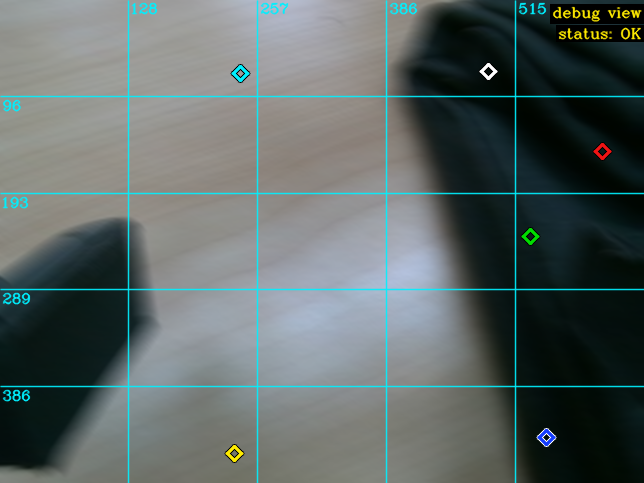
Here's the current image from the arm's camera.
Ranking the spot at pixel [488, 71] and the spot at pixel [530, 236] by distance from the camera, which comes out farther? spot at pixel [488, 71]
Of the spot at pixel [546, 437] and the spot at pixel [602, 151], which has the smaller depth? spot at pixel [546, 437]
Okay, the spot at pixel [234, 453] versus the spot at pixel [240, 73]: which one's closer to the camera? spot at pixel [234, 453]
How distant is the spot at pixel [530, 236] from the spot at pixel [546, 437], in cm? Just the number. 5.1
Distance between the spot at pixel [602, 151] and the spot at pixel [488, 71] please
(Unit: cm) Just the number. 4.6
